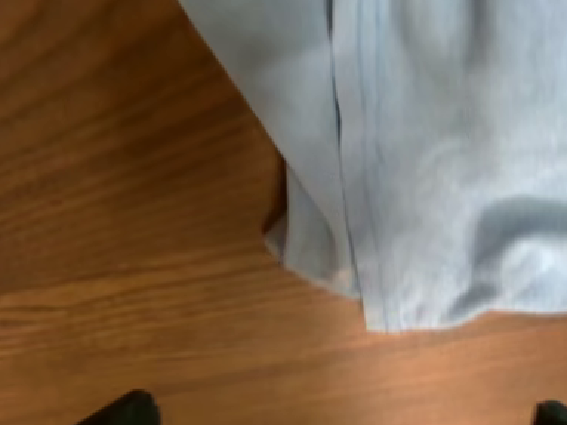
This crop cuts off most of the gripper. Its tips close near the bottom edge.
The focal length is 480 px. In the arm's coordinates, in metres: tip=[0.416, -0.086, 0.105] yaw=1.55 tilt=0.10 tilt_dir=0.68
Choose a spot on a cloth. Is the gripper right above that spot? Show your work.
Cloth: pixel (545, 134)
Going straight down, the gripper lands at: (328, 189)
Error right in the picture ≈ 0.084 m
Error up in the picture ≈ 0.022 m
Picture right, in the arm's axes = (cos(yaw), sin(yaw)) = (cos(1.55), sin(1.55)) = (0.021, 1.000)
Picture up, in the arm's axes = (-sin(yaw), cos(yaw)) = (-1.000, 0.021)
Move = error right × picture right + error up × picture up = 0.084 × (0.021, 1.000) + 0.022 × (-1.000, 0.021) = (-0.020, 0.084) m
Goal = tip + move = (0.416, -0.086) + (-0.020, 0.084) = (0.396, -0.002) m
Length of the move = √((-0.020)² + 0.084²) = 0.086 m
Lined up (within 0.02 m)? 0.086 ≥ 0.02, so no
